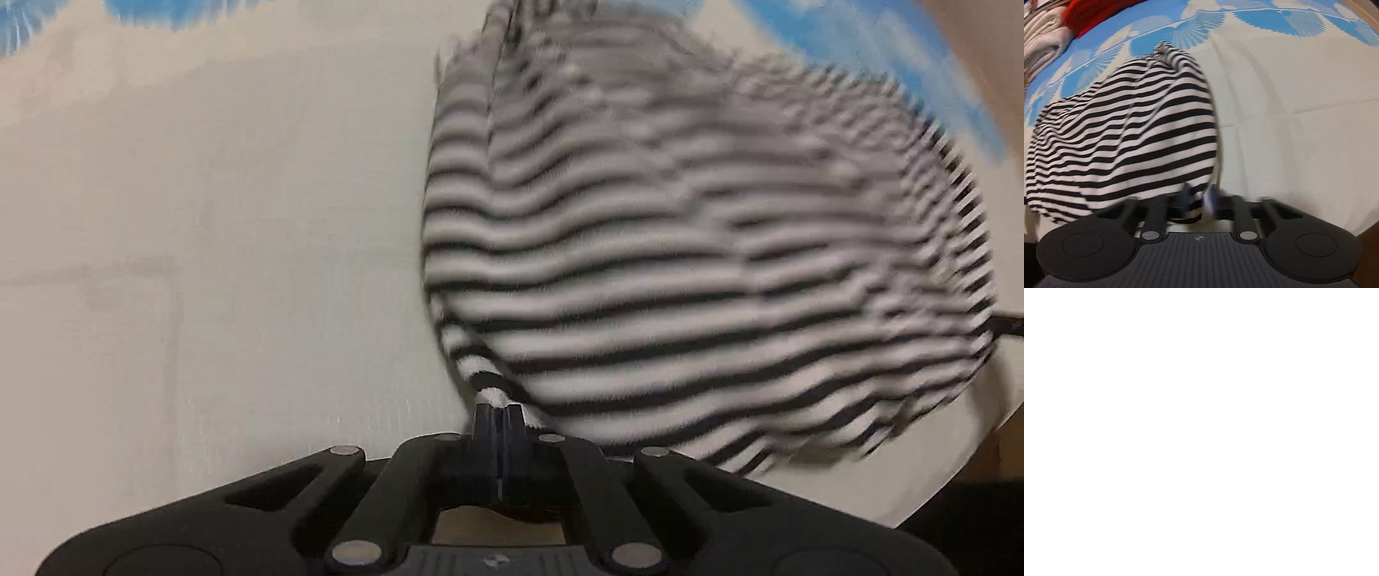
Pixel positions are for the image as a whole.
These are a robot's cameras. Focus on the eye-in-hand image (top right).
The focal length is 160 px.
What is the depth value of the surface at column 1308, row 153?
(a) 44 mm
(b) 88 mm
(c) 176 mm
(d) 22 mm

c

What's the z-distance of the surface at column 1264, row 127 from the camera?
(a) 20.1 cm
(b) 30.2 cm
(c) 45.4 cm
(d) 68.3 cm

a

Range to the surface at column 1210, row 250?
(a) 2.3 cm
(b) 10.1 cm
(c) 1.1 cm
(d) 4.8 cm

d

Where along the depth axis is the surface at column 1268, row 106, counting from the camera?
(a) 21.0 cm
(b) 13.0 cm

a

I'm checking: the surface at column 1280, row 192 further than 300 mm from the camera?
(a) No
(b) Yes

a

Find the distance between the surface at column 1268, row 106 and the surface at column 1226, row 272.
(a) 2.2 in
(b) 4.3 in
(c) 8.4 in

c

